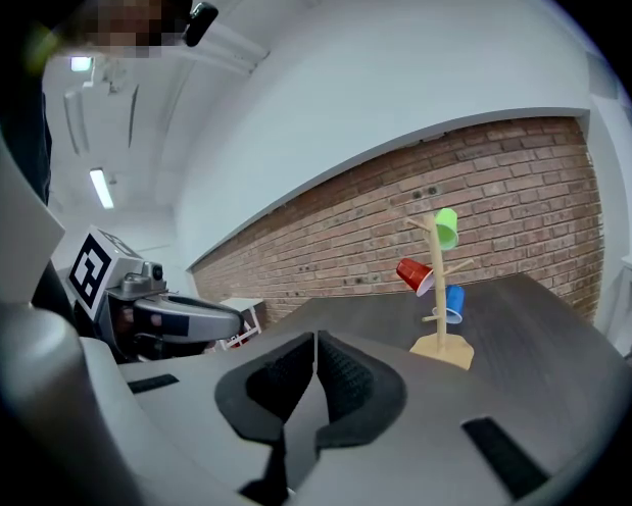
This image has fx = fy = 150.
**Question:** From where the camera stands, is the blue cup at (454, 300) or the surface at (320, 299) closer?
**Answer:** The blue cup at (454, 300).

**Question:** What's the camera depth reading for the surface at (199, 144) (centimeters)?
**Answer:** Approx. 155.4 cm.

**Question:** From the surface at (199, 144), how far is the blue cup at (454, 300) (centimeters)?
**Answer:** Approx. 278.9 cm.

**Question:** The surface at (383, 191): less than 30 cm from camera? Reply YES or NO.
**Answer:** NO.

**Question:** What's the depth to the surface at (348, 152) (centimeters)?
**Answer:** Approx. 62.5 cm.

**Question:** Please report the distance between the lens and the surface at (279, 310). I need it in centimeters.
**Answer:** Approx. 134.4 cm.

